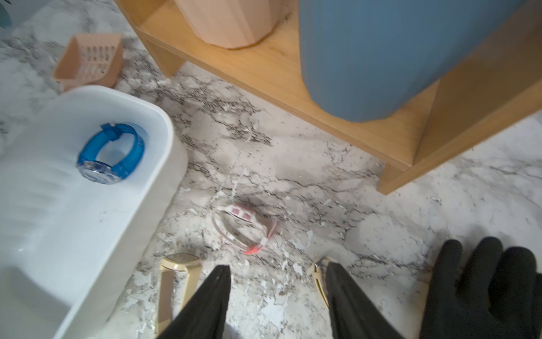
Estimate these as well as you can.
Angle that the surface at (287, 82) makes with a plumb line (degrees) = 88°
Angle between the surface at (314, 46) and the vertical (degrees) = 7°
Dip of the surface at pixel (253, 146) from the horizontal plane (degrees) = 0°
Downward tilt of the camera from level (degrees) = 69°
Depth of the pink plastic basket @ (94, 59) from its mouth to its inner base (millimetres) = 21 mm
